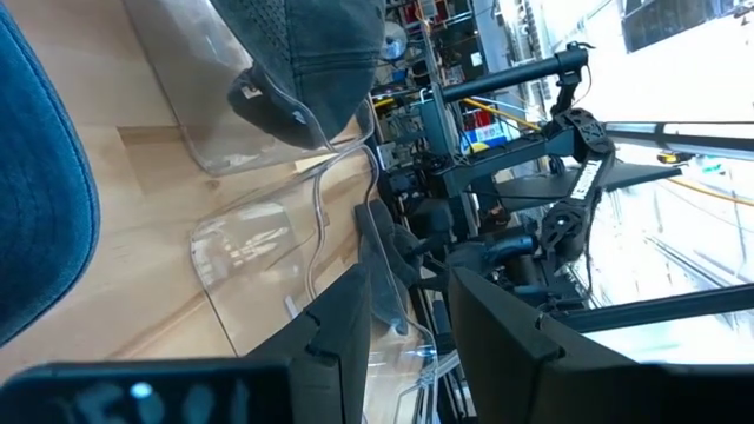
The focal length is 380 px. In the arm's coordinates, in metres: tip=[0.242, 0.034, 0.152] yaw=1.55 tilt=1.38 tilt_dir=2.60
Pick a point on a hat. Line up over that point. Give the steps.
Hat: at (48, 192)
Going straight down, the gripper lands at: (34, 353)
Gap right in the image ≈ -0.044 m, after correcting for the viewing angle (in raw pixels, the point is right of the landing spot)
Gap up in the image ≈ 0.041 m
Image right, in the arm's axes = (cos(yaw), sin(yaw)) = (cos(1.55), sin(1.55)) = (0.021, 1.000)
Image up, in the arm's axes = (-sin(yaw), cos(yaw)) = (-1.000, 0.021)
Move = gap right × image right + gap up × image up = -0.044 × (0.021, 1.000) + 0.041 × (-1.000, 0.021) = (-0.042, -0.043) m
Target = tip + move = (0.242, 0.034) + (-0.042, -0.043) = (0.200, -0.009) m
Length of the move = √((-0.042)² + (-0.043)²) = 0.060 m
Lined up to begin with (within 0.02 m)? 0.060 ≥ 0.02, so no
